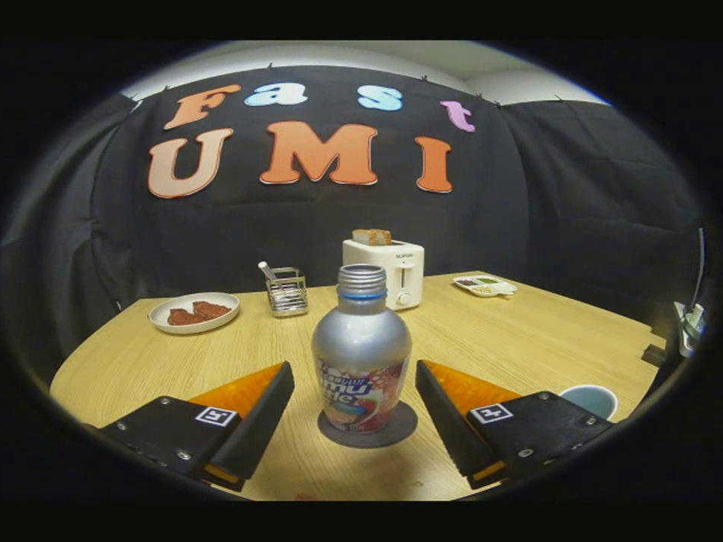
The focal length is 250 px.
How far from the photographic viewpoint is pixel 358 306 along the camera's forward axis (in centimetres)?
14.5

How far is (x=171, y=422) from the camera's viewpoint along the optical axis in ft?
0.167

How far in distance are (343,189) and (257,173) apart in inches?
9.27

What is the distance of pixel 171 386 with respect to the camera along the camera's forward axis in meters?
0.195

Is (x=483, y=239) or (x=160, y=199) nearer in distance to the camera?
(x=160, y=199)

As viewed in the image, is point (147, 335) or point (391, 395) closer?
point (391, 395)

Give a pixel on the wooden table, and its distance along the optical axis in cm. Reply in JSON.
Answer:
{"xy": [521, 339], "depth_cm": 32.5}

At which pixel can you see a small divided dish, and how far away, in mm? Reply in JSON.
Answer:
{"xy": [485, 285], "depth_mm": 587}

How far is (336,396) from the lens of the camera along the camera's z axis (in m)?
0.147

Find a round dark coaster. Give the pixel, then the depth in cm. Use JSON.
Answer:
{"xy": [402, 429], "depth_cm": 17.2}

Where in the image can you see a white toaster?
(389, 272)

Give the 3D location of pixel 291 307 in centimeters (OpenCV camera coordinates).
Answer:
(-12.4, 7.4, 41.8)

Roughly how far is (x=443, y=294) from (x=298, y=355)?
0.367 metres

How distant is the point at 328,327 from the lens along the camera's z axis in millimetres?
147

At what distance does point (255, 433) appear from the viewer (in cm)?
7.2

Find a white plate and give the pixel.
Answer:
(193, 312)

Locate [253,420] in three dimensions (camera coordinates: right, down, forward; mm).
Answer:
(-43, 69, 75)

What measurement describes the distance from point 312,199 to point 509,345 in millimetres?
584

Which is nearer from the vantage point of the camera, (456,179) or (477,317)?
(477,317)

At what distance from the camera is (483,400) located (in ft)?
0.289

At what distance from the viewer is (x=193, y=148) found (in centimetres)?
48.2

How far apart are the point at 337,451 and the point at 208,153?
754 millimetres

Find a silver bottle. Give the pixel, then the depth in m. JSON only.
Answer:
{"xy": [361, 346], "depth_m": 0.136}
